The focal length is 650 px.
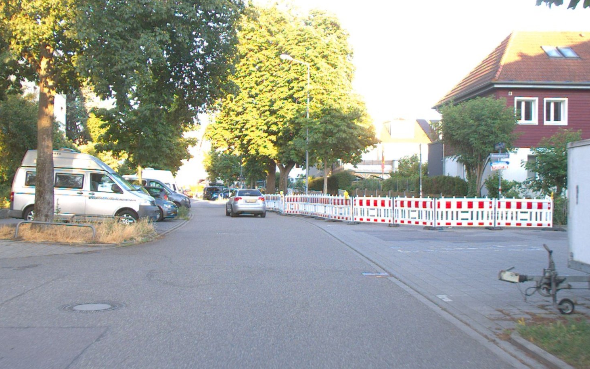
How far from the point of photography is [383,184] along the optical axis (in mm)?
51167

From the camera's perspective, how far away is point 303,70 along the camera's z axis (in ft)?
155

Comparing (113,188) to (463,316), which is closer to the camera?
(463,316)

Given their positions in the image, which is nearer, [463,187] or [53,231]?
[53,231]

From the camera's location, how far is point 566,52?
110 feet

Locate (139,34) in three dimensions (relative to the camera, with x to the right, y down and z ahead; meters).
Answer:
(-3.79, -3.47, 15.76)

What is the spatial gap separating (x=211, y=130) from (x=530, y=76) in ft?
94.1

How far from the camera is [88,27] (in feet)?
47.0

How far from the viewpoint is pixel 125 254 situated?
15.0m

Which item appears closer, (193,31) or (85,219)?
(193,31)

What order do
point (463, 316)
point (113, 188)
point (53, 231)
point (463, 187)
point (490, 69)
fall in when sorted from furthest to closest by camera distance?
point (490, 69) → point (463, 187) → point (113, 188) → point (53, 231) → point (463, 316)

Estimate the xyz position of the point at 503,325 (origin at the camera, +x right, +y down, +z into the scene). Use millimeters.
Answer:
(2370, 1529, 7493)

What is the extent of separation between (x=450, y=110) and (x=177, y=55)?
1512 centimetres

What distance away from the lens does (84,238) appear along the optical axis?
56.2ft

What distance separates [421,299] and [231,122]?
4508 centimetres

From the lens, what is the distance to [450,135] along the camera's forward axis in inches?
1168

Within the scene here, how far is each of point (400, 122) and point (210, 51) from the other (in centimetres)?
5047

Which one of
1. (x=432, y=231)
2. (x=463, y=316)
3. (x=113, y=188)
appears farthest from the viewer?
(x=432, y=231)

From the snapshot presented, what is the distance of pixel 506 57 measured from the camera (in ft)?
106

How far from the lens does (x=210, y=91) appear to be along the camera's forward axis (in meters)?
20.8

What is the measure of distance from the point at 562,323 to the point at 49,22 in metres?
13.0

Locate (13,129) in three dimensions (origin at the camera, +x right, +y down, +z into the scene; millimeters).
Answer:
(-12283, -2296, 28034)

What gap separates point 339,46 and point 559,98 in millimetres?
21292
